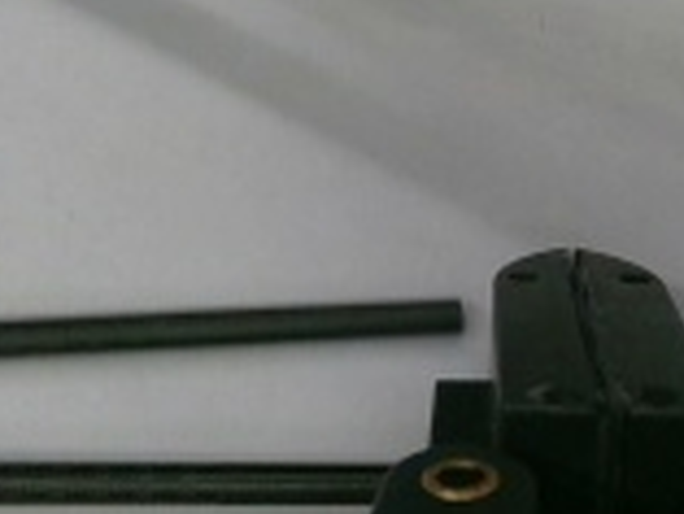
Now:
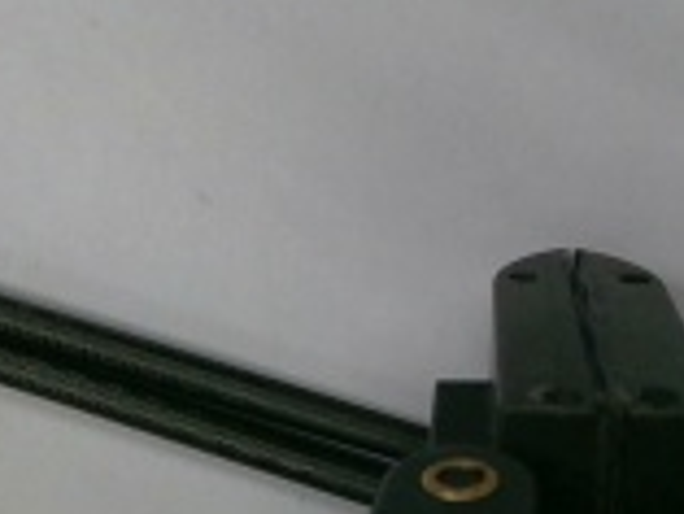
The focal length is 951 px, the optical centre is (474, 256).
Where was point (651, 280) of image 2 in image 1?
on the gripper
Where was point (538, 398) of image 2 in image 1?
on the gripper
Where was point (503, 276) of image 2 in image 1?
on the gripper
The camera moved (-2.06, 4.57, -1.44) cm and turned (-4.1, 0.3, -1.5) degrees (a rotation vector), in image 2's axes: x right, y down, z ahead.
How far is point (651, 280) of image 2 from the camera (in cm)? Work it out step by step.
Same point in image 1: it moves with the camera, so can't triangulate
Depth ≈ 10.9 cm
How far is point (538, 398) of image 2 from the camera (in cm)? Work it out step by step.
Same point in image 1: it moves with the camera, so can't triangulate
Depth ≈ 7.5 cm
